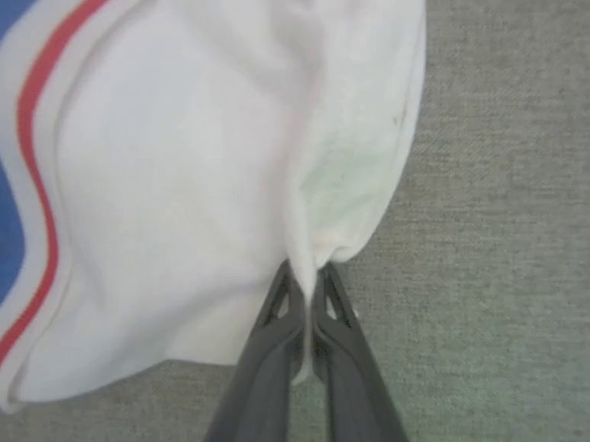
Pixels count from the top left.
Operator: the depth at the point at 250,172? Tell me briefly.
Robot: Maybe 0.096 metres.
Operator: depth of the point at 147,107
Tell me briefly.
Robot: Depth: 0.095 metres.
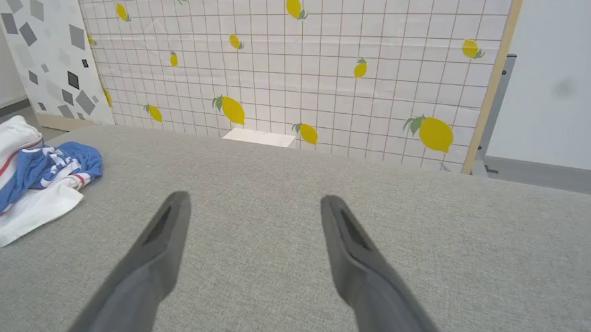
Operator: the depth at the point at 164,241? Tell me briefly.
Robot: Maybe 0.086 metres.
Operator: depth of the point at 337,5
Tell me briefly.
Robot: Depth: 0.824 metres.
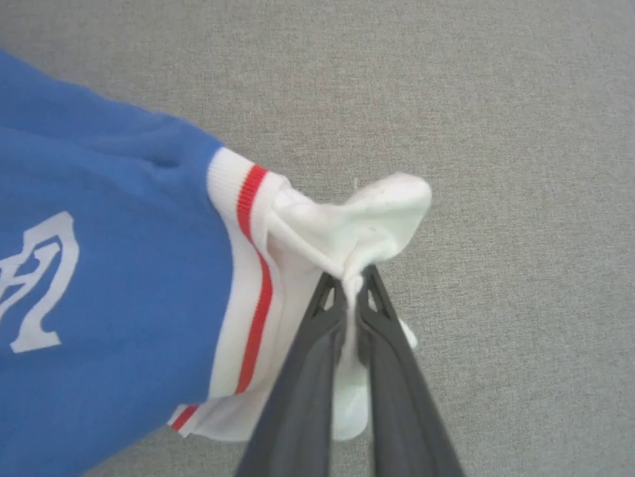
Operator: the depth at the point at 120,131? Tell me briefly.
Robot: Maybe 0.171 metres.
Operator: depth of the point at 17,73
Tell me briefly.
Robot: Depth: 0.177 metres.
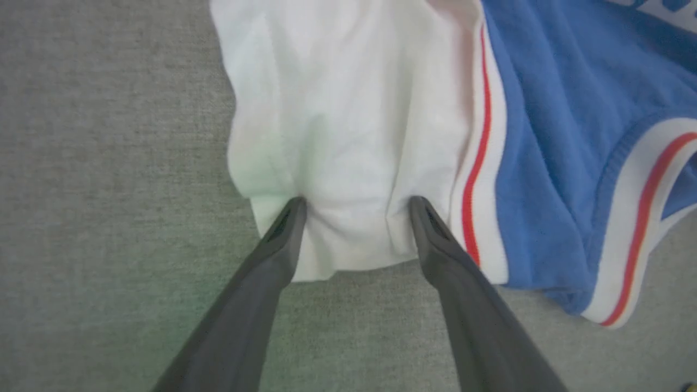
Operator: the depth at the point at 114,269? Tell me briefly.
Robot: Maybe 0.081 metres.
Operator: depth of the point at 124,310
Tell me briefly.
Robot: Depth: 0.082 metres.
